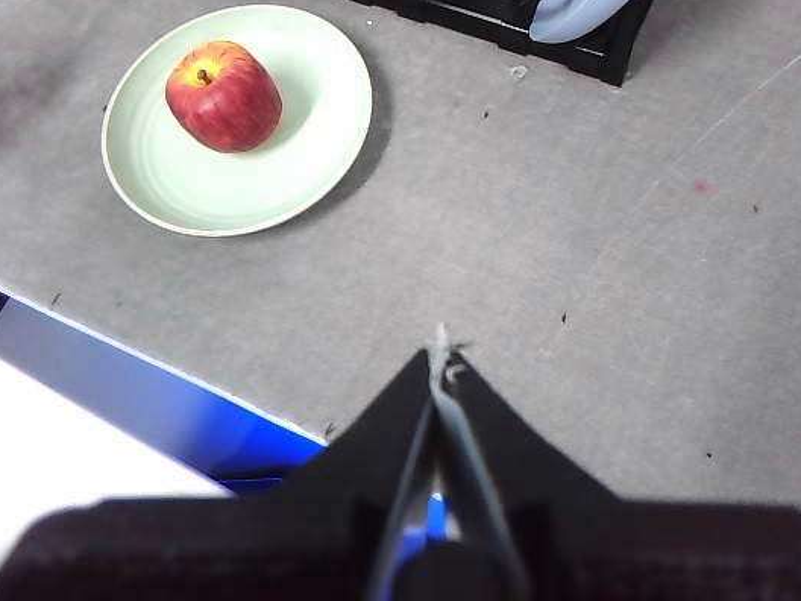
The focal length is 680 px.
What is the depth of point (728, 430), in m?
0.401
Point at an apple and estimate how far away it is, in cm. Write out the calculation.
Location: (220, 93)
Endpoints: (184, 58), (264, 138)
Size in pixels = sqrt((264 - 184)^2 + (138 - 58)^2) = 113 px
True size: about 7.4 cm
Depth = focal length * true size / size in pixels = 680 * 7.4 / 113 = 44.5 cm
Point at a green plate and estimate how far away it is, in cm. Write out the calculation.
Location: (187, 187)
Endpoints: (106, 164), (367, 77)
Size in pixels = sqrt((367 - 106)^2 + (164 - 77)^2) = 275 px
True size: about 19.6 cm
Depth = focal length * true size / size in pixels = 680 * 19.6 / 275 = 48.5 cm
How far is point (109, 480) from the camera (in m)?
0.429
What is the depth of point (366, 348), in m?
0.442
